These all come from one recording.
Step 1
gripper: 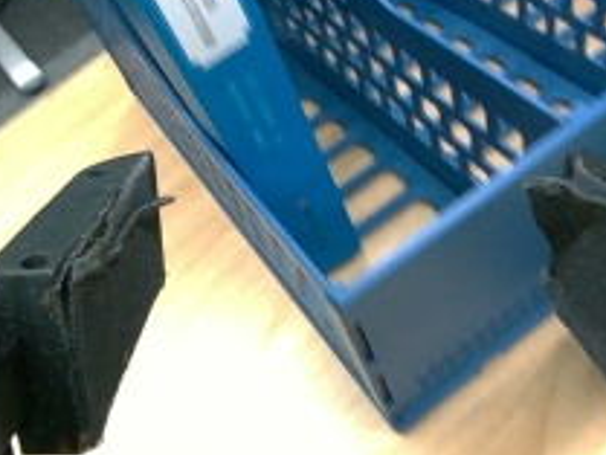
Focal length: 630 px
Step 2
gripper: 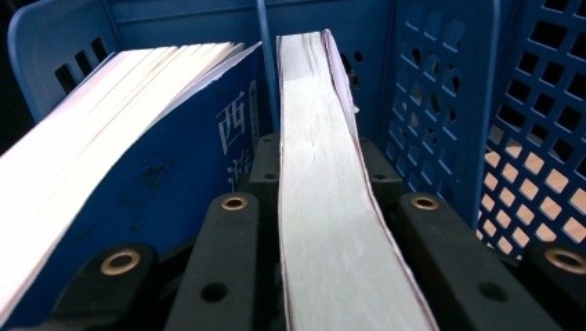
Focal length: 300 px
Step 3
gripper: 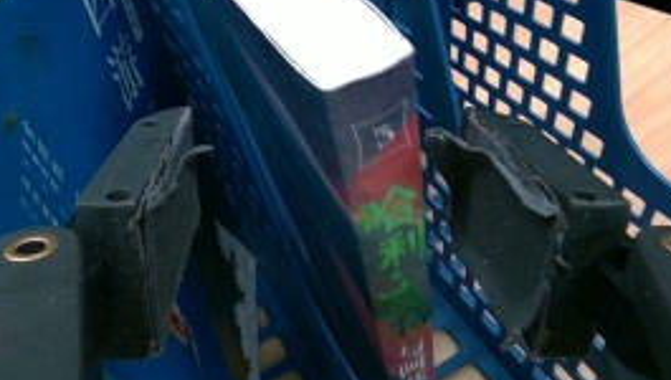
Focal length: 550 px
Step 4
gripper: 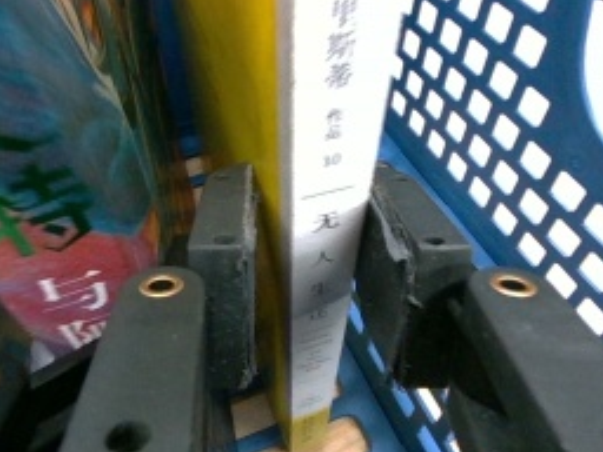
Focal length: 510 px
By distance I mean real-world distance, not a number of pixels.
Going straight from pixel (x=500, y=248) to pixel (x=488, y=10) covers 101 millimeters.
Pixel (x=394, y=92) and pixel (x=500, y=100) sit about 81 millimeters from each other.
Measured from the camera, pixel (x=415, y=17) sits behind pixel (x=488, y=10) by 43 millimeters.
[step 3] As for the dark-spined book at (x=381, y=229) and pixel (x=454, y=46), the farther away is pixel (x=454, y=46).
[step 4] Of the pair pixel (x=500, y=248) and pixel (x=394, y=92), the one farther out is pixel (x=394, y=92).
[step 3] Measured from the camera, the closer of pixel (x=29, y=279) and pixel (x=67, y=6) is pixel (x=29, y=279).
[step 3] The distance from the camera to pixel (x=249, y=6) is 99 millimeters.
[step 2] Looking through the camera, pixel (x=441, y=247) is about 61 millimeters away.
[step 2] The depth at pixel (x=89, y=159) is 82 millimeters.
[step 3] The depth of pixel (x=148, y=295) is 79 millimeters.
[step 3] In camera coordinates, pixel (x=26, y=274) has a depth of 63 millimeters.
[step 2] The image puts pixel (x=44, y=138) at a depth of 92 millimeters.
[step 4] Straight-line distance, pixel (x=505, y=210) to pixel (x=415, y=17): 99 millimeters.
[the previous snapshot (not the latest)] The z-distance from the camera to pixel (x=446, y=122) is 227 millimeters.
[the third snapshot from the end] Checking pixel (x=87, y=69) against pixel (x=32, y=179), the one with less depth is pixel (x=32, y=179).
